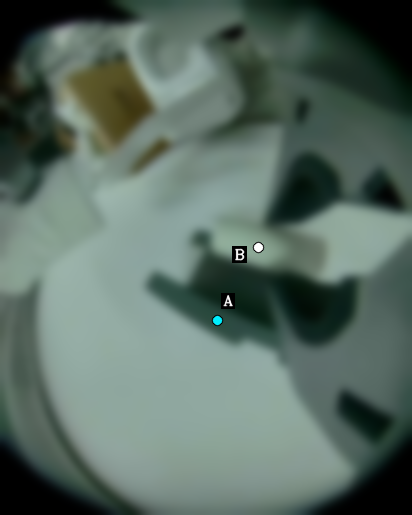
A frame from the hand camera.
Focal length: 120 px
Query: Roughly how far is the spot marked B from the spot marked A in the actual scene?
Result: 6.6 centimeters
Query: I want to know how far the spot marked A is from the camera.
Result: 8.7 centimeters
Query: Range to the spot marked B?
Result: 9.1 centimeters
